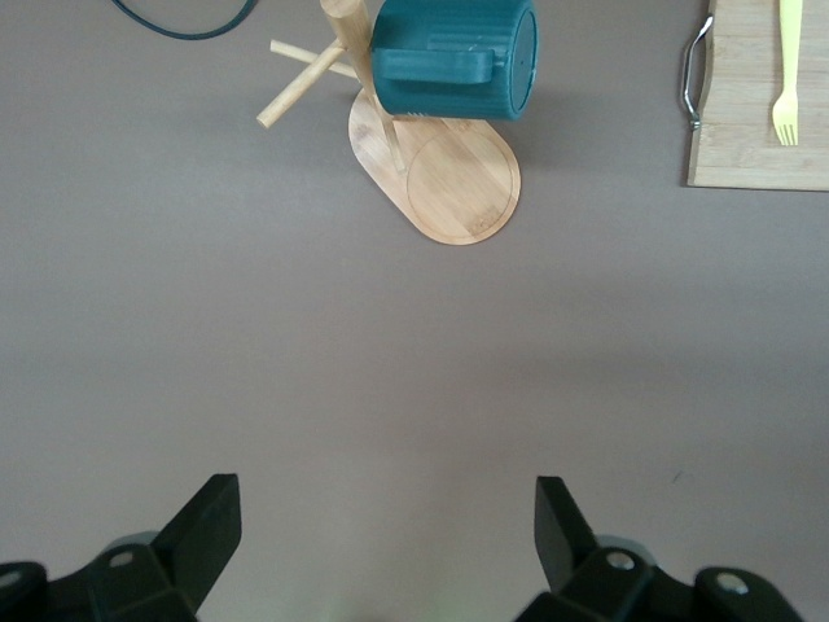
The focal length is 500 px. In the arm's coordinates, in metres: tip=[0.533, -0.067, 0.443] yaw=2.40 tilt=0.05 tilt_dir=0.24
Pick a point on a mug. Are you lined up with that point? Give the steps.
Mug: pixel (456, 58)
Spot straight below the gripper: (421, 319)
Offset right in the image: about 0.033 m
Offset up in the image: about 0.197 m
Image right, in the arm's axes = (cos(yaw), sin(yaw)) = (cos(2.40), sin(2.40)) = (-0.737, 0.675)
Image up, in the arm's axes = (-sin(yaw), cos(yaw)) = (-0.675, -0.737)
Move = offset right * image right + offset up * image up = 0.033 * (-0.737, 0.675) + 0.197 * (-0.675, -0.737) = (-0.157, -0.123) m
New position = tip + move = (0.533, -0.067) + (-0.157, -0.123) = (0.376, -0.190) m
Distance to move = sqrt((-0.157)^2 + (-0.123)^2) = 0.199 m
Lined up (within 0.02 m)? 0.199 >= 0.02, so no
